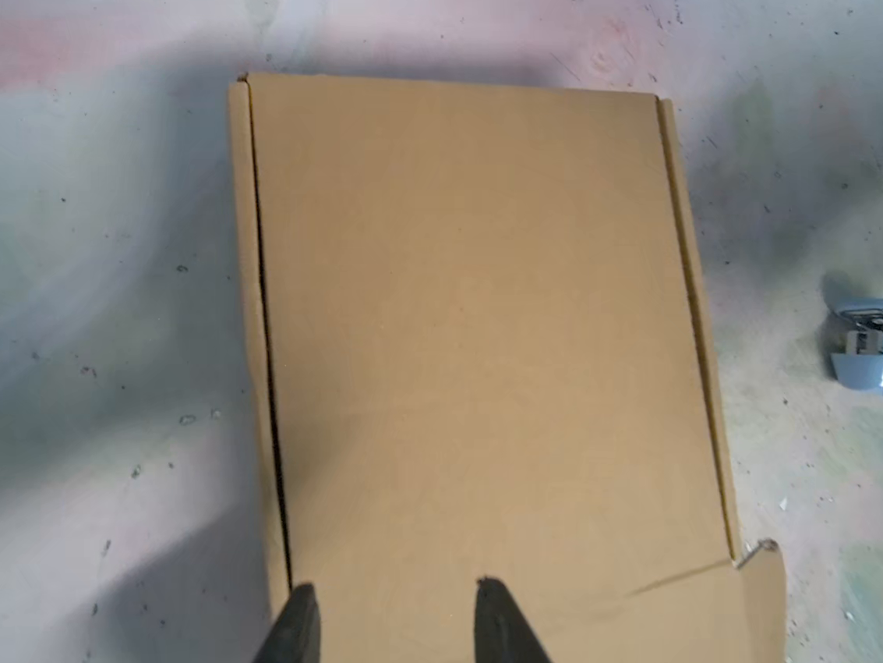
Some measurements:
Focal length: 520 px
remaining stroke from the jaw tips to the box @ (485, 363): 7.1 centimetres.
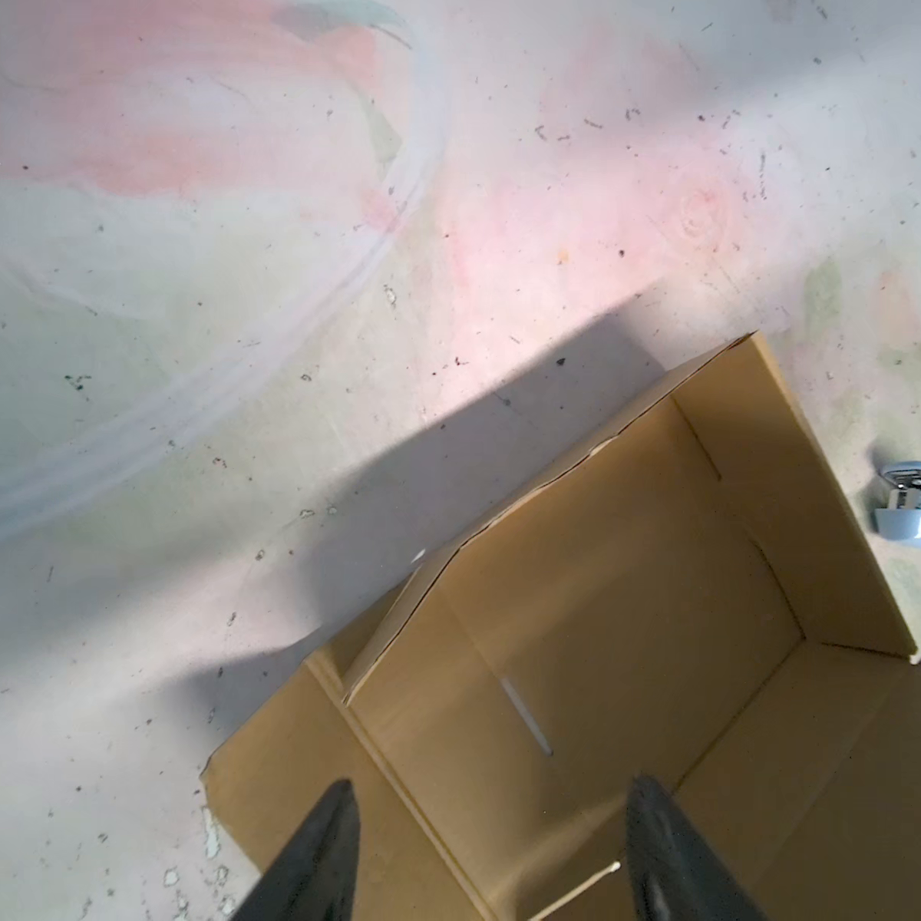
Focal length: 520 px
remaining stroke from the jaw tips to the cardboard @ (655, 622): 12.9 centimetres.
